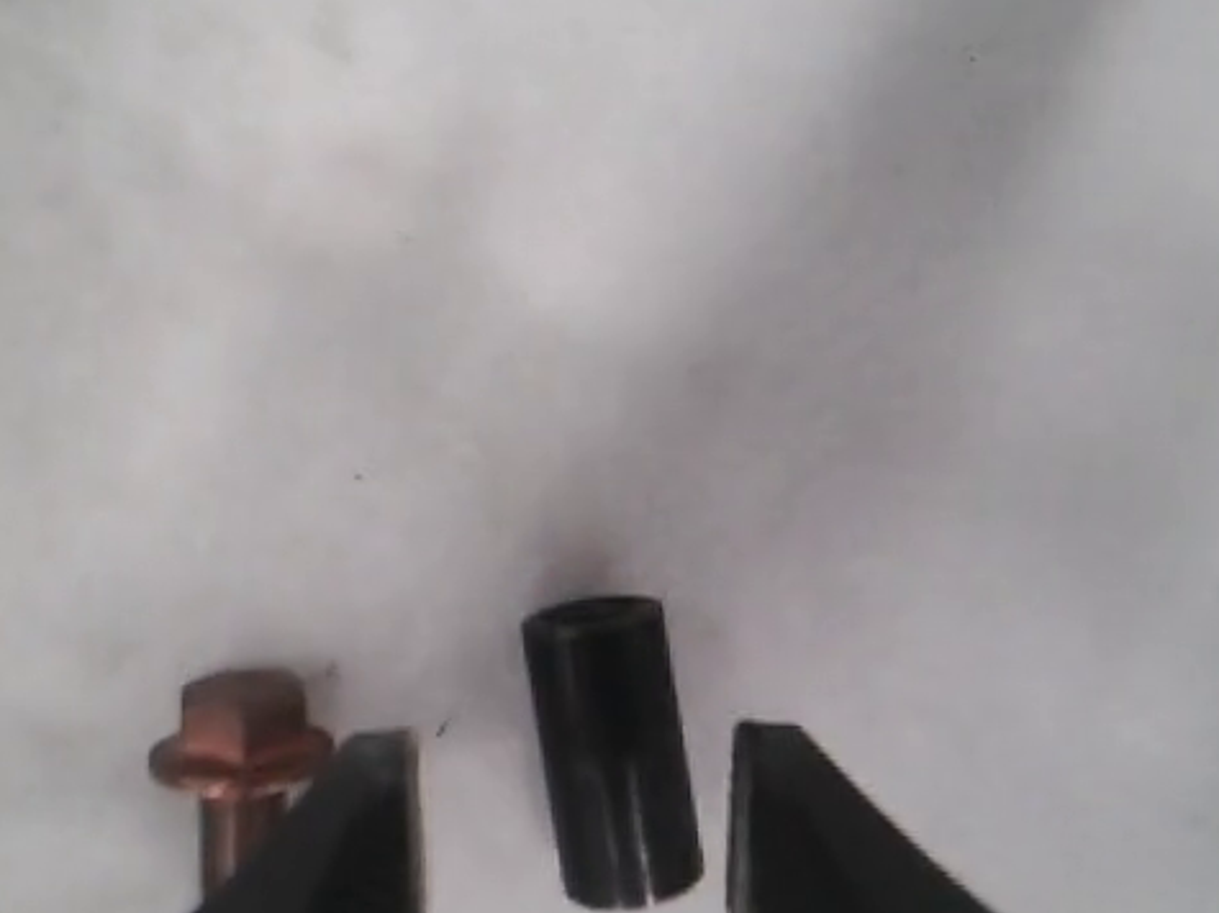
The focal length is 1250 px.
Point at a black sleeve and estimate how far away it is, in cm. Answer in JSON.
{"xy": [612, 760], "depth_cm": 14.0}
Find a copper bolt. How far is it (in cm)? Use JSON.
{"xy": [245, 755], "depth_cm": 13.3}
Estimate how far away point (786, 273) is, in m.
0.156
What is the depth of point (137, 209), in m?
0.139
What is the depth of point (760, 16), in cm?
15.3
